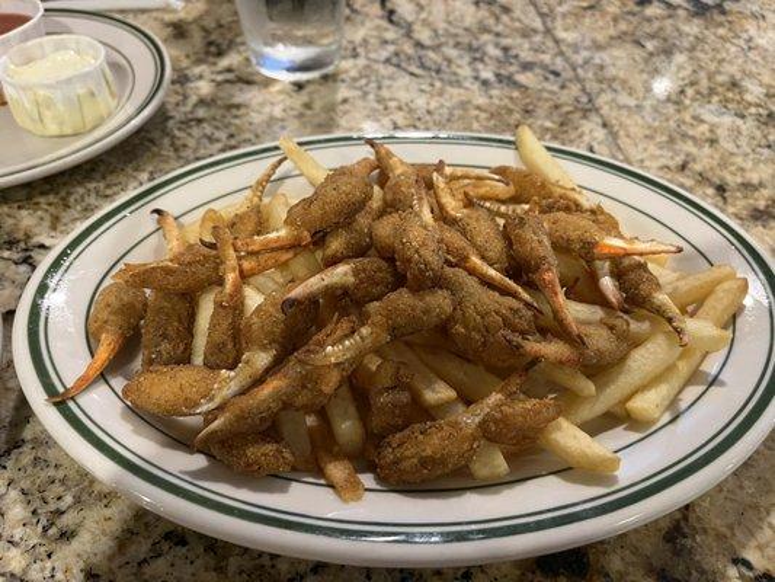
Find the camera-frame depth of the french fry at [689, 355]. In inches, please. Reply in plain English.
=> Along the camera's viewing axis, the french fry at [689, 355] is 18.6 in out.
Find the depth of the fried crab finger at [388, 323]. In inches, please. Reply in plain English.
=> Along the camera's viewing axis, the fried crab finger at [388, 323] is 17.5 in out.
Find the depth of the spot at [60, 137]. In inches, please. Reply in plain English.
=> Along the camera's viewing axis, the spot at [60, 137] is 26.9 in out.
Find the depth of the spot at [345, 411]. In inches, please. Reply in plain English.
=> Along the camera's viewing axis, the spot at [345, 411] is 18.0 in out.
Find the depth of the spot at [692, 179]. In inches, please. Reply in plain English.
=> Along the camera's viewing axis, the spot at [692, 179] is 26.6 in out.
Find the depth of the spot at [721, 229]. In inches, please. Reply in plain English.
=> Along the camera's viewing axis, the spot at [721, 229] is 21.2 in out.
